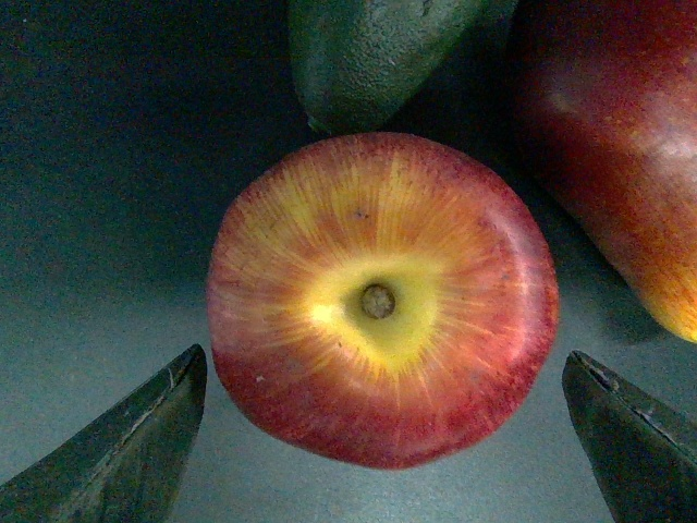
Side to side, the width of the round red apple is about 7.0 centimetres.
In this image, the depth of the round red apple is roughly 8.2 centimetres.
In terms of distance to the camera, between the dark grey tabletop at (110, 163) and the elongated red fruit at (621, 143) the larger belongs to the dark grey tabletop.
